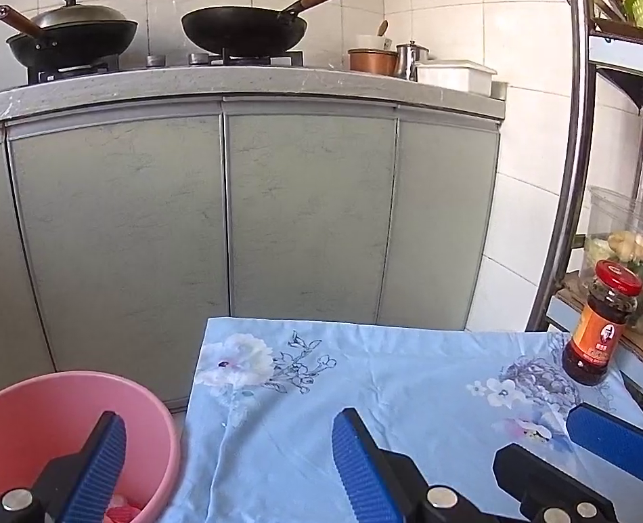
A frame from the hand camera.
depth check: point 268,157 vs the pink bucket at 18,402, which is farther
point 268,157

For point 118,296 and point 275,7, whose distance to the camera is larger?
point 275,7

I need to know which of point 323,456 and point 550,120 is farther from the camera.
point 550,120

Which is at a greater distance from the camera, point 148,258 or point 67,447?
point 148,258

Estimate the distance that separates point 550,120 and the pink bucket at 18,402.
around 119.6 centimetres

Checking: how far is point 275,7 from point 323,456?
around 136.4 centimetres

